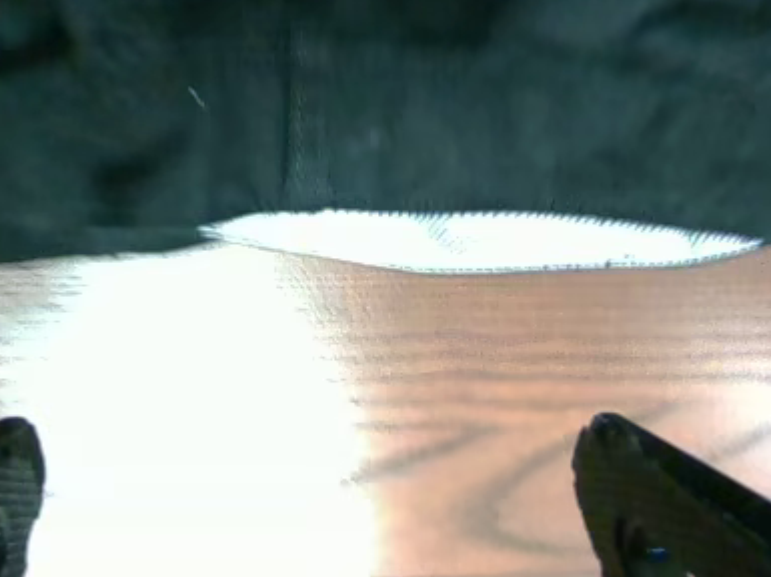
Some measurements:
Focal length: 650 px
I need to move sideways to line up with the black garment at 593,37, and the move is 3.3 inches to the right.
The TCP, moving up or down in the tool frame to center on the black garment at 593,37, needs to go 1.4 inches up.
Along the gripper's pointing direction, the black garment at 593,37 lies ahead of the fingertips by 4.9 inches.
